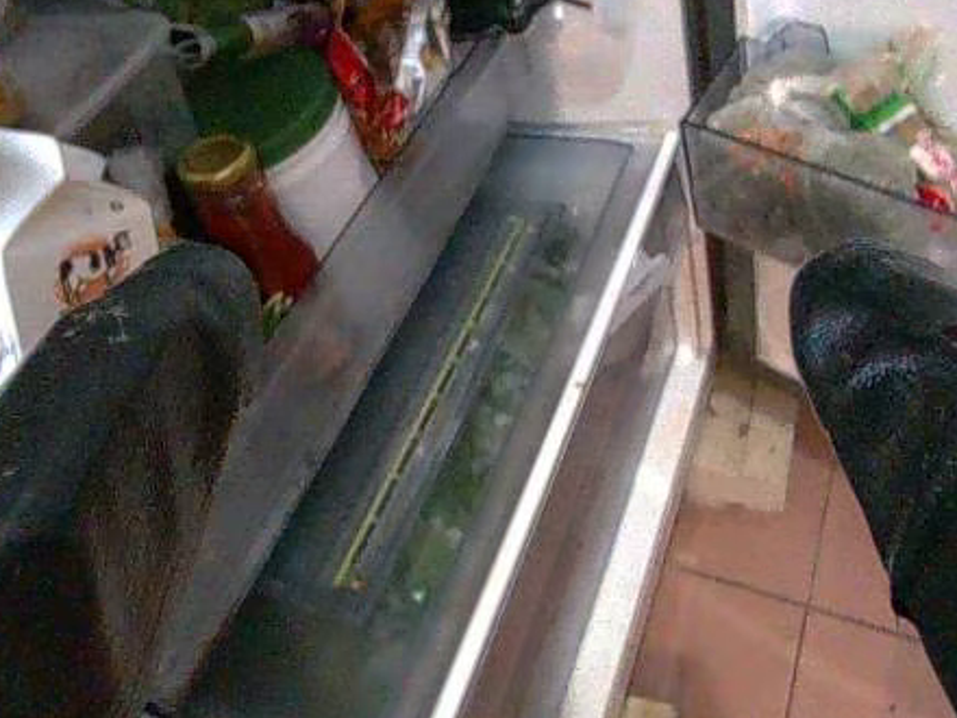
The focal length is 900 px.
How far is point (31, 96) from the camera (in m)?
0.449
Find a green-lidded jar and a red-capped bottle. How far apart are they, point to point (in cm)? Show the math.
Green-lidded jar: pixel (288, 142), depth ≈ 51.1 cm
Red-capped bottle: pixel (240, 218), depth ≈ 48.1 cm
Difference across the image ≈ 4.8 cm
Depth difference = 51.1 - 48.1 = 3.0 cm
Distance = √(difference across the image² + depth difference²) = √(4.8² + 3.0²) = 5.7 cm
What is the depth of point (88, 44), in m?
0.476
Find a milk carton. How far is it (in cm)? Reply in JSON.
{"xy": [5, 262], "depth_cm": 34.4}
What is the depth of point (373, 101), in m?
0.557
